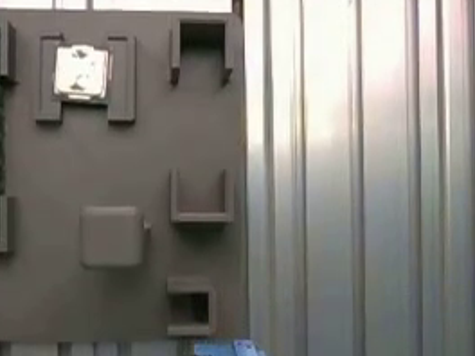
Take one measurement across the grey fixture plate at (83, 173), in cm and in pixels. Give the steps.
Actual span ~ 21.5 cm
Edges: (84, 11), (84, 340)
Span in the image = 340 - 11 = 329 px
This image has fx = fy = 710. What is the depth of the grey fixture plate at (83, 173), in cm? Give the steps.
Depth = focal length * actual span / span in the image = 710 * 21.5 / 329 = 46.4 cm
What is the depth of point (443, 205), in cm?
48.6
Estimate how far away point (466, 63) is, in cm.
48.6
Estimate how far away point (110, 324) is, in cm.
46.7
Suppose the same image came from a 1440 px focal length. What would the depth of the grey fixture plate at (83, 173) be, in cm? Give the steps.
Depth = focal length * actual span / span in the image = 1440 * 21.5 / 329 = 94.1 cm
